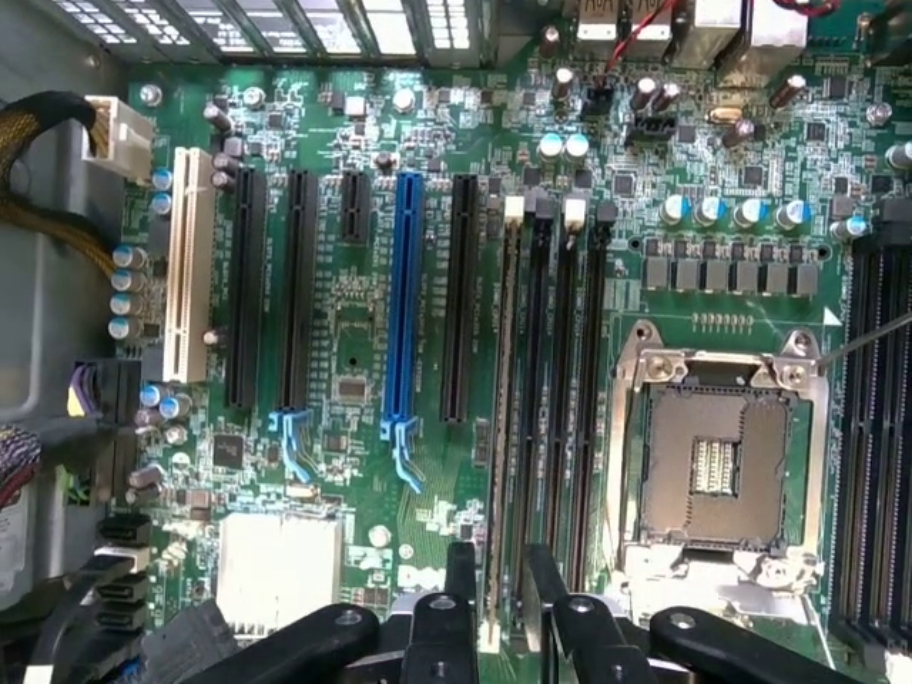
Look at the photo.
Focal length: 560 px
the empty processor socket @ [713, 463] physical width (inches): 2
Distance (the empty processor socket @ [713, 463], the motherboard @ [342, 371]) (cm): 14
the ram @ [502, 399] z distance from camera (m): 0.21
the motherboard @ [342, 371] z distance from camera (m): 0.21
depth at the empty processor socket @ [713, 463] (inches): 8
